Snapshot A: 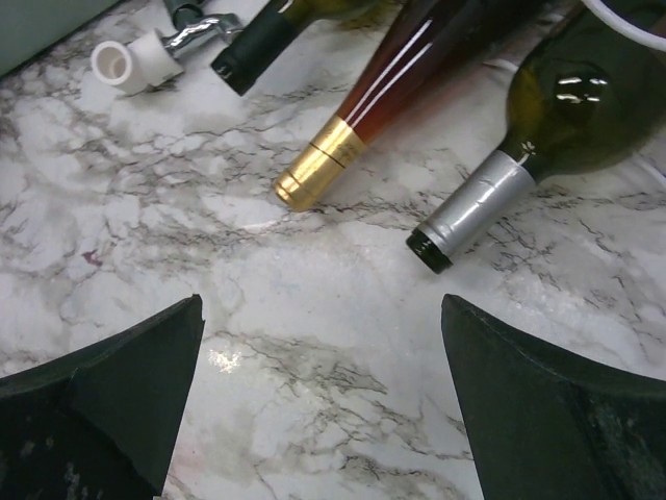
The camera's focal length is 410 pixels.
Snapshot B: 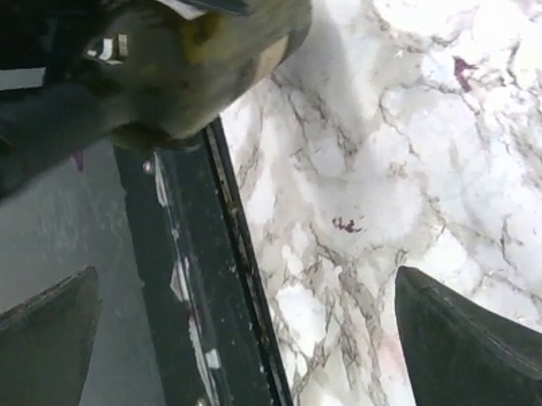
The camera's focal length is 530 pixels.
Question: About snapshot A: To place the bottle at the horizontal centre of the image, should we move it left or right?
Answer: Left.

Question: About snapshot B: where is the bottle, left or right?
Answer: Left.

